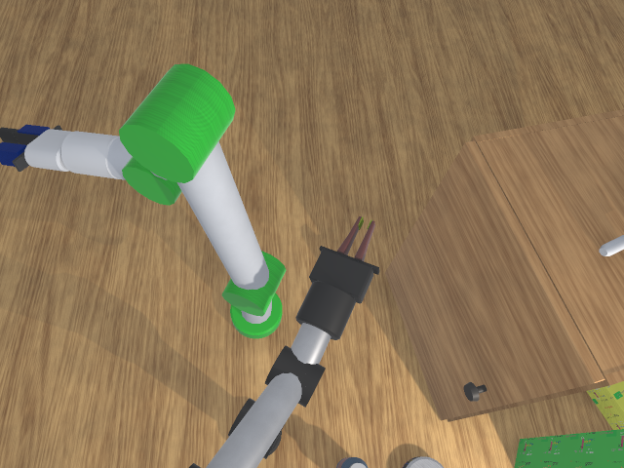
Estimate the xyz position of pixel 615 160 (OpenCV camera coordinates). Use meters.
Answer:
(0.404, -0.098, 0.590)

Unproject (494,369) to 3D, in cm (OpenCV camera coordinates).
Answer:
(25.8, 19.1, 62.6)

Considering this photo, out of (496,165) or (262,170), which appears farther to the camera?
(262,170)

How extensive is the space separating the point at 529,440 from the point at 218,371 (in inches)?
23.30

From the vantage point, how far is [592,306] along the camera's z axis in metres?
0.489

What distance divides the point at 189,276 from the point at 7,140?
40.4 centimetres

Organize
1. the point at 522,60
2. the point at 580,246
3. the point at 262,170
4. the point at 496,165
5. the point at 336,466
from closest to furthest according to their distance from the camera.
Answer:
the point at 580,246
the point at 496,165
the point at 336,466
the point at 262,170
the point at 522,60

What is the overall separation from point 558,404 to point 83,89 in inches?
52.12

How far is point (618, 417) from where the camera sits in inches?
33.42

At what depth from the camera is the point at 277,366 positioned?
59.8 centimetres

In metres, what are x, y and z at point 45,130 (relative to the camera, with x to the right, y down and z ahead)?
(-0.407, -0.159, 0.678)

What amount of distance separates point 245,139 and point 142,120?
0.739 meters

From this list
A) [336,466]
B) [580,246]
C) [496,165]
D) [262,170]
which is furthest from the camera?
[262,170]

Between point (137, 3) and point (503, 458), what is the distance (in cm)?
148.9

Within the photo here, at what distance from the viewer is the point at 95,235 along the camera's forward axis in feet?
3.163

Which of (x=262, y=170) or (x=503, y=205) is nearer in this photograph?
(x=503, y=205)

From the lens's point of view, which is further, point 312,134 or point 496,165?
point 312,134

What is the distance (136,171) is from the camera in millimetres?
575

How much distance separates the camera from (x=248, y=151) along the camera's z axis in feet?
3.618

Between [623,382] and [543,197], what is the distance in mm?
550

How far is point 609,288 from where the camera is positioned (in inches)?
19.73

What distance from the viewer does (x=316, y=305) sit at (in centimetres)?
62.4

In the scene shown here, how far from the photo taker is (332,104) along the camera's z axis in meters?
1.199
